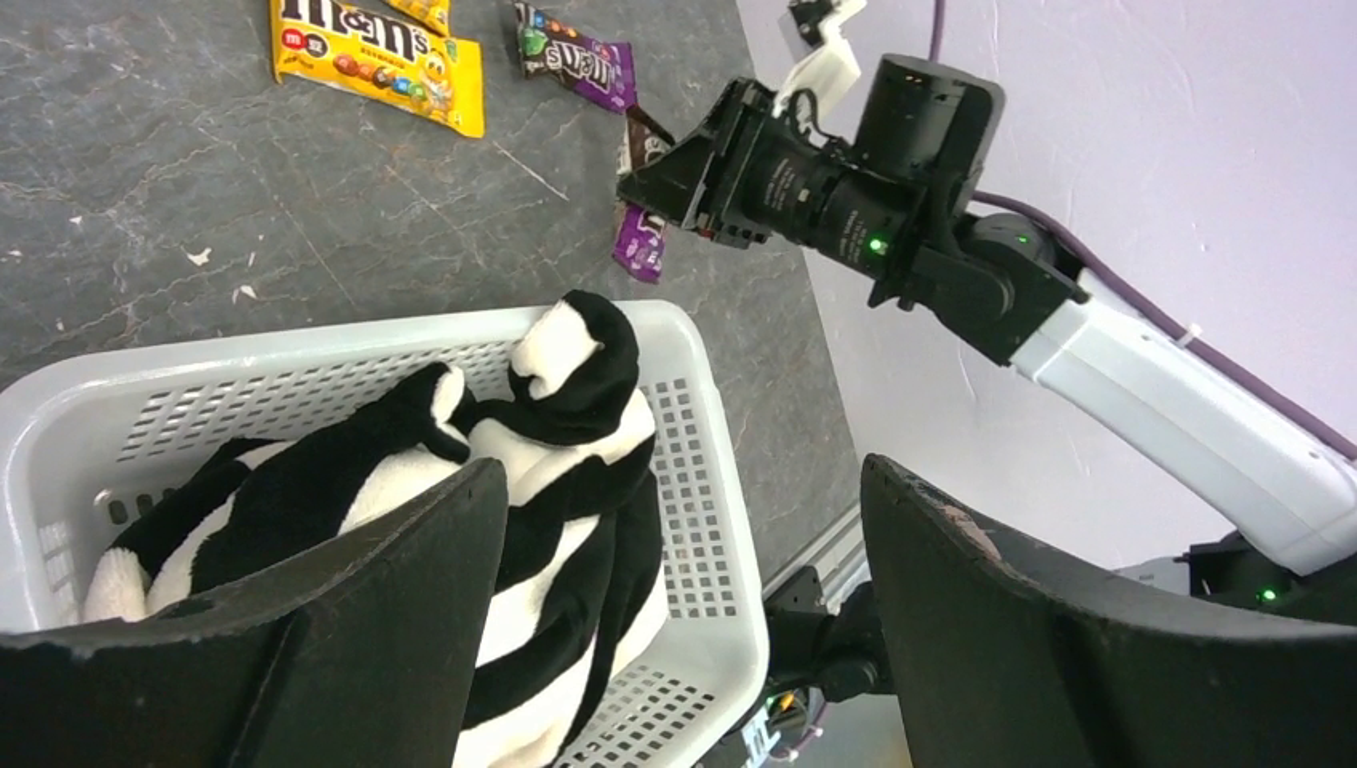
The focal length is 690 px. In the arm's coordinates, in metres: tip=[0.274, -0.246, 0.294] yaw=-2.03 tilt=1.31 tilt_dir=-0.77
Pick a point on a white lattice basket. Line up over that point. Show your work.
White lattice basket: pixel (116, 420)
Spot straight below the gripper: (243, 538)
Error right in the picture ~ -0.069 m
Error up in the picture ~ 0.033 m
Picture right, in the arm's axes = (cos(yaw), sin(yaw)) = (cos(-2.03), sin(-2.03)) = (-0.443, -0.896)
Picture up, in the arm's axes = (-sin(yaw), cos(yaw)) = (0.896, -0.443)
Move = error right * picture right + error up * picture up = -0.069 * (-0.443, -0.896) + 0.033 * (0.896, -0.443) = (0.060, 0.047) m
Target = tip + move = (0.274, -0.246) + (0.060, 0.047) = (0.334, -0.199) m
Length of the move = sqrt(0.060**2 + 0.047**2) = 0.076 m
Already lined up (within 0.02 m)? 0.076 >= 0.02, so no
